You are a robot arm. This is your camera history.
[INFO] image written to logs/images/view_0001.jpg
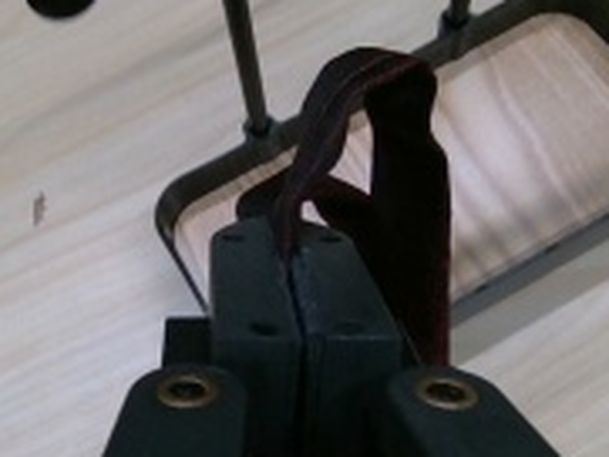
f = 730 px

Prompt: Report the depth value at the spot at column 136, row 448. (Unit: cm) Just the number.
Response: 6.5

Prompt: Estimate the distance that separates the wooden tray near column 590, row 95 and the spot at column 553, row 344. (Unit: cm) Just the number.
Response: 10.3

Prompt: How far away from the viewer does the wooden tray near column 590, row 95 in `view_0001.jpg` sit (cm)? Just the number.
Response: 30.8

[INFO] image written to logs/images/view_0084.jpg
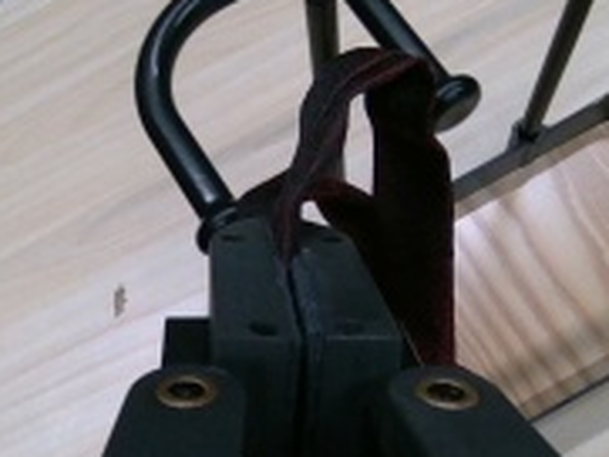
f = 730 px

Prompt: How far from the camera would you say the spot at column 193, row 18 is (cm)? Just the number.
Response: 15.5

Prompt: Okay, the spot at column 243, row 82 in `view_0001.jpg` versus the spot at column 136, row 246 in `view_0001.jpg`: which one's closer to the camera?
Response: spot at column 243, row 82 in `view_0001.jpg`

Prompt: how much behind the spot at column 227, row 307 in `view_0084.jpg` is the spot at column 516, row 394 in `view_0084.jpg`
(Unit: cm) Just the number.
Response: 19.8

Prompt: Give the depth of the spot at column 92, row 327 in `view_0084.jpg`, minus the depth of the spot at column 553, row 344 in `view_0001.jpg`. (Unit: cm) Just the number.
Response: 5.5

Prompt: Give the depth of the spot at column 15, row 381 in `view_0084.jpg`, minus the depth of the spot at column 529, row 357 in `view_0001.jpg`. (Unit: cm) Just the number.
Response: 4.9

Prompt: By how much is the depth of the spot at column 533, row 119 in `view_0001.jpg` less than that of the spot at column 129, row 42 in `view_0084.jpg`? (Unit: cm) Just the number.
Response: 9.8

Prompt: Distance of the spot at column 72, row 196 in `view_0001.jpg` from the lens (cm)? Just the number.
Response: 32.0

